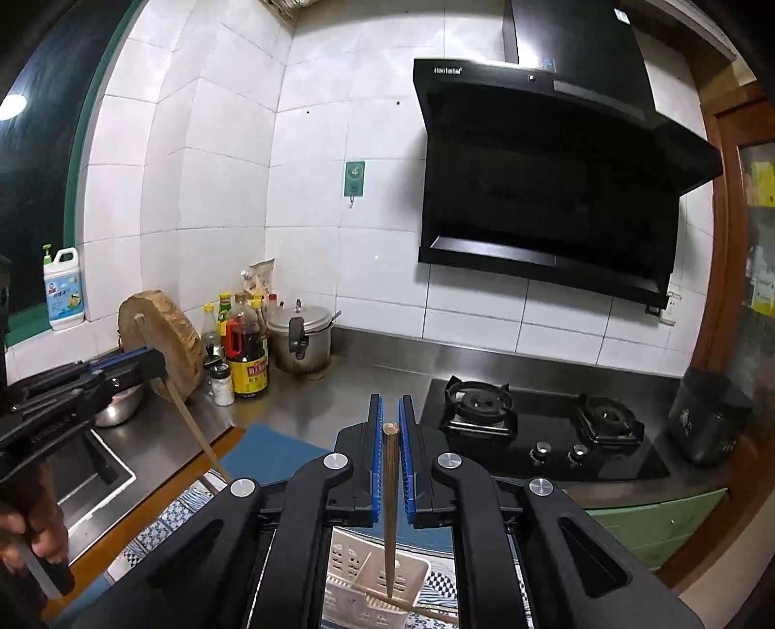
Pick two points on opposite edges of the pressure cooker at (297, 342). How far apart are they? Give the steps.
Real span ≈ 22.5 cm
Edge pixels: (291, 372), (306, 306)
Span in the image = √((306 − 291)² + (372 − 306)²) = 68 px
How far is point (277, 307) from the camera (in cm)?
104.6
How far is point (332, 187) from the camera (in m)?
0.962
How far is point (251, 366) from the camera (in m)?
0.754
